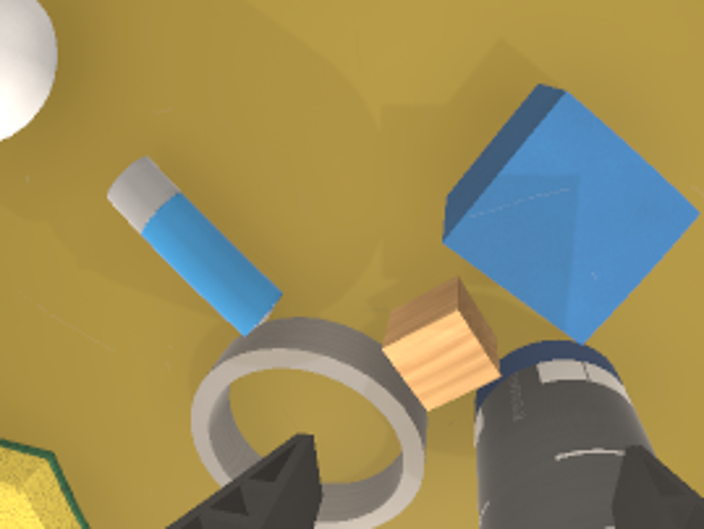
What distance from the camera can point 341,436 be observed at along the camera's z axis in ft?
0.734

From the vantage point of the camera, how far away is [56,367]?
243 millimetres

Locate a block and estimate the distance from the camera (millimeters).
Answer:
[440,344], 169 millimeters

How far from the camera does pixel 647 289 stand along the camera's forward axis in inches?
7.01

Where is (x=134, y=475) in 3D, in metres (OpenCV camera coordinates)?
(-0.116, 0.107, 0.259)

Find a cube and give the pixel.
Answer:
[563, 213]

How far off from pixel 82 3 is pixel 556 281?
0.193 metres

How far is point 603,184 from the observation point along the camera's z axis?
0.403 ft

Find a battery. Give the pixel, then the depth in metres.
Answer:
[192,244], 0.182 metres

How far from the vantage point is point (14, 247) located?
224 millimetres

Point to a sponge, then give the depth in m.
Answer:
(6, 493), 0.240 m

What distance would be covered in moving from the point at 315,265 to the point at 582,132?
0.353ft

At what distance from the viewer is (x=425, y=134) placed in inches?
6.85

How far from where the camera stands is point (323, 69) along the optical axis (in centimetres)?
17.3

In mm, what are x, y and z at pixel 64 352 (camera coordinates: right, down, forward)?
(-138, 42, 238)

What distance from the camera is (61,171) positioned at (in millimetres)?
205
